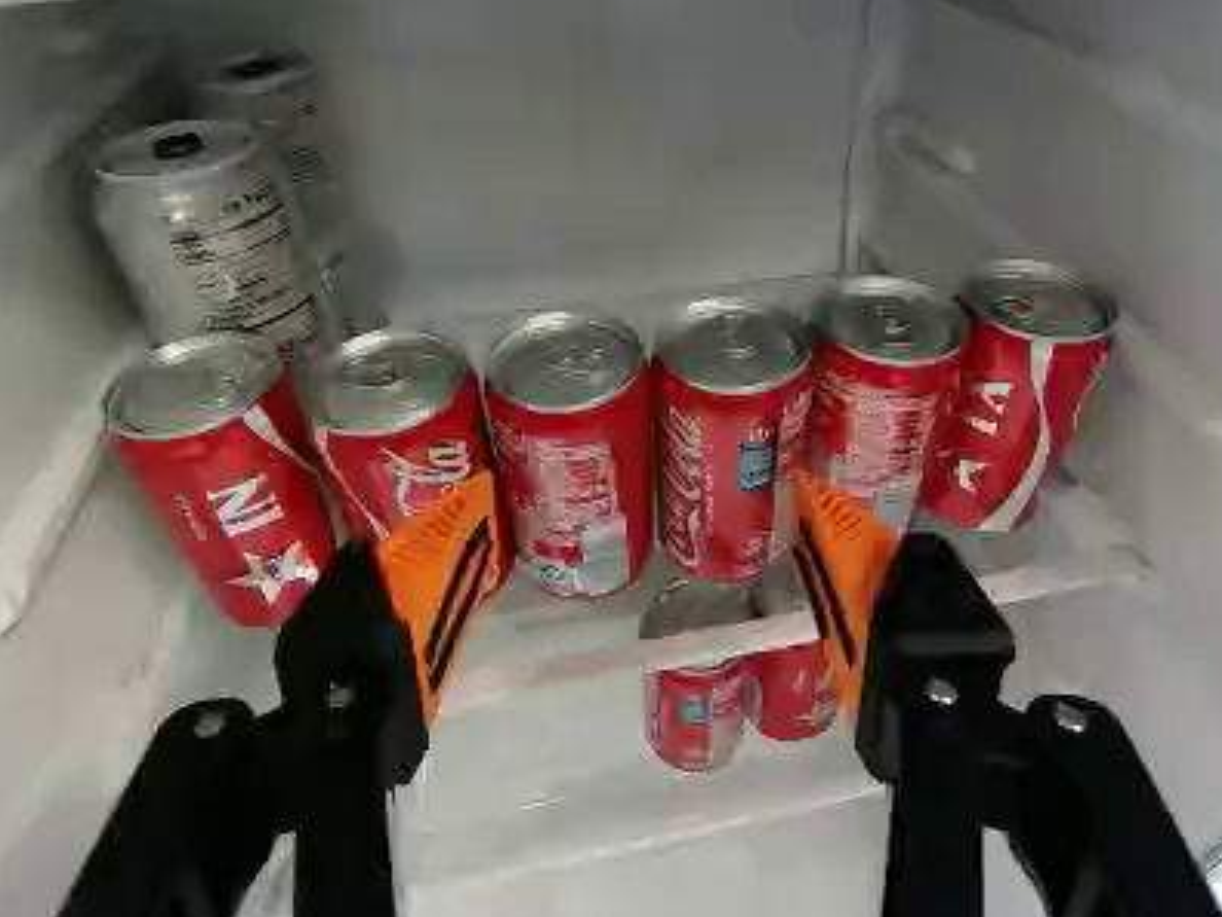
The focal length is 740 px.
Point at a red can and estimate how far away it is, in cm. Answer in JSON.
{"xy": [572, 455], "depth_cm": 24.0}
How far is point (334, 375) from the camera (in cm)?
23.9
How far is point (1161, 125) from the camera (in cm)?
25.5
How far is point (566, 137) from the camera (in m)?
0.436
